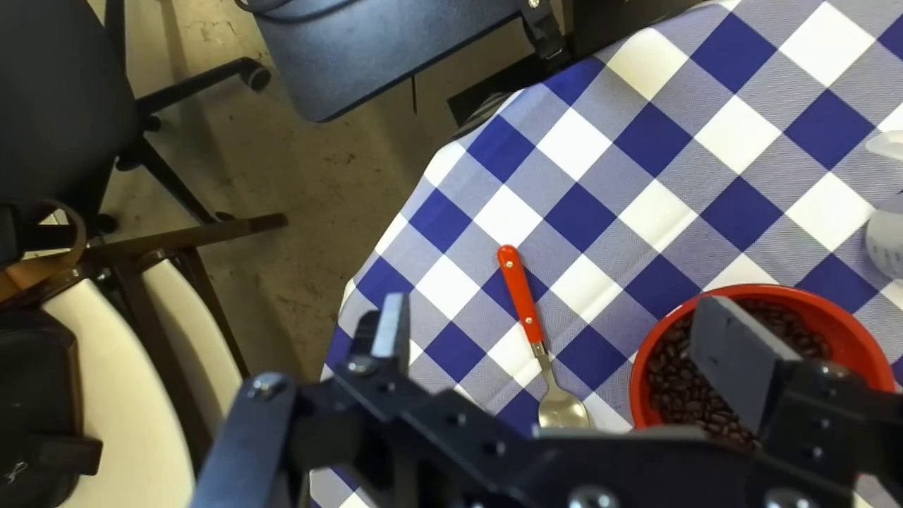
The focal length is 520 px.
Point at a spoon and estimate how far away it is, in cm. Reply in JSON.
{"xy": [562, 411], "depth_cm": 44.2}
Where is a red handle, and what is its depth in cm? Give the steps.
Pixel: (509, 259)
Opposite edges: (504, 245), (536, 342)
Apparent size = sqrt((536 - 504)**2 + (342 - 245)**2) = 102 px
Actual size ~ 8.6 cm
Distance = focal length * actual size / apparent size = 520 * 8.6 / 102 = 43.8 cm
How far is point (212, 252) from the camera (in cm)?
139.6
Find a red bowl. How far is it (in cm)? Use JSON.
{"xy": [829, 319], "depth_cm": 34.6}
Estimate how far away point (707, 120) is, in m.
0.389
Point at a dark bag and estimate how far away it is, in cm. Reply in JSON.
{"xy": [48, 454], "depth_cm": 73.8}
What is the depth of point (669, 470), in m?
0.088
